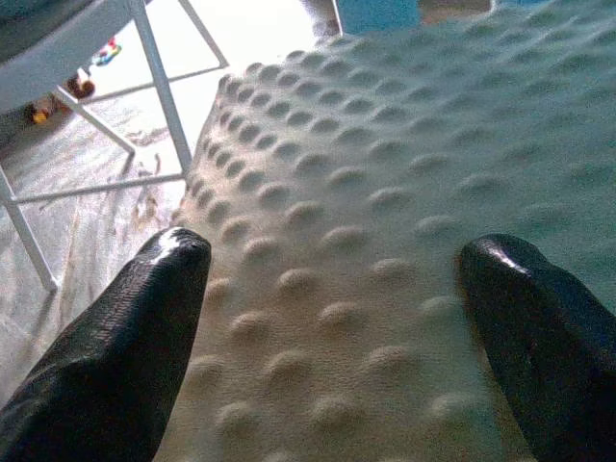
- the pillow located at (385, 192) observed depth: 13cm.
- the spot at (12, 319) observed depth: 76cm.
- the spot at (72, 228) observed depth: 88cm.
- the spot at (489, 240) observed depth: 9cm.
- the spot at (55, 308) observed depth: 74cm.
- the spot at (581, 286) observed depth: 7cm.
